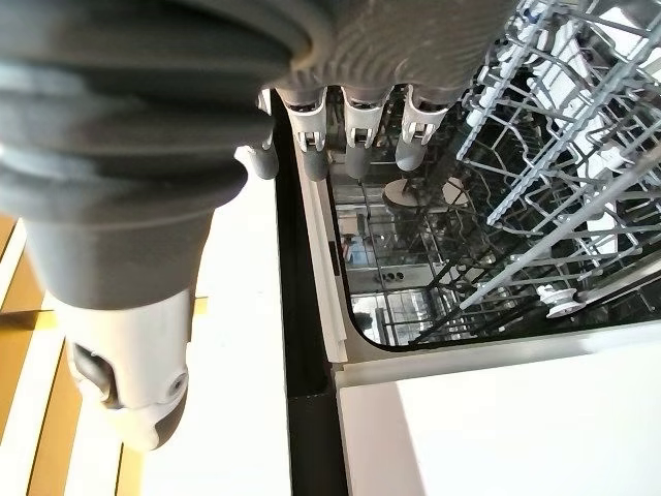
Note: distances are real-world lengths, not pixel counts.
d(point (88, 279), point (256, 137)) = 38 mm
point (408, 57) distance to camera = 74 mm
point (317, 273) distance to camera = 218 mm
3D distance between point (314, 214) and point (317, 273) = 53 mm
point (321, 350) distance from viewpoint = 202 mm
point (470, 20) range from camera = 67 mm
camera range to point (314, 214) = 248 mm
